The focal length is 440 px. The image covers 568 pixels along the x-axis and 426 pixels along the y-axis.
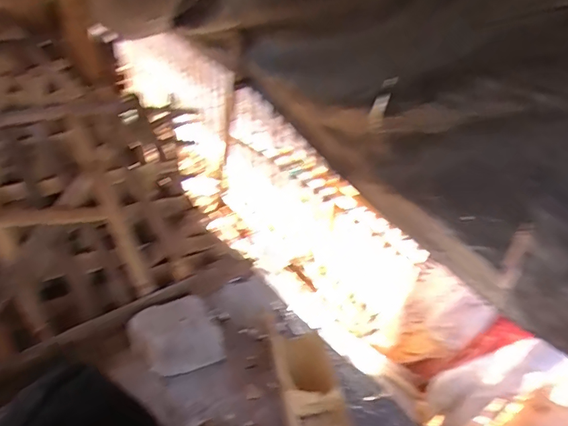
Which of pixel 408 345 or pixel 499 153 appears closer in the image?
pixel 499 153

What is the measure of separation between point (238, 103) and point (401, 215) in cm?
140.5

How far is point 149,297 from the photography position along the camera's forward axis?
32.22 inches

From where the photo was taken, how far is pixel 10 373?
2.225 ft

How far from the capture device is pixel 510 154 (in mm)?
905

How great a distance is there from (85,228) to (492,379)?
39.98 inches

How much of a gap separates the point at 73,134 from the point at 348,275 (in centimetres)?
128.4

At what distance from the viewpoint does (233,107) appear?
2493 mm

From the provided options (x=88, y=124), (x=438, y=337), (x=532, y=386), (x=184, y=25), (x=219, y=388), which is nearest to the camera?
(x=219, y=388)

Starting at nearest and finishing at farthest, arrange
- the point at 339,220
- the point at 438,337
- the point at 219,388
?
1. the point at 219,388
2. the point at 438,337
3. the point at 339,220

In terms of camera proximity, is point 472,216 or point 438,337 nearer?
point 472,216

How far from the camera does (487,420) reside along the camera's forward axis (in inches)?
45.80

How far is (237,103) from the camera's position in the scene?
241.3cm

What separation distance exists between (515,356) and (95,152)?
1.062 meters

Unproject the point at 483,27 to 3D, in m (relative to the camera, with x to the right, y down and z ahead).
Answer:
(0.395, -0.368, 0.877)

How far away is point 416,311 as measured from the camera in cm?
135.6

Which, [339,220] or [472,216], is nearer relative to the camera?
[472,216]

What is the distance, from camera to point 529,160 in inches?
34.54

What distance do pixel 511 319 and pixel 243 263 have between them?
2.114ft

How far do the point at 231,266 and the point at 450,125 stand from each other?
592mm

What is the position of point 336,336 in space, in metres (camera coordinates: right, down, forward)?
(0.175, 0.408, 1.465)

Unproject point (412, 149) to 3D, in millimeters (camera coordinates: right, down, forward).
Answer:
(339, -167, 1167)

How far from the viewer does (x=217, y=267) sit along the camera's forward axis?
0.927 meters
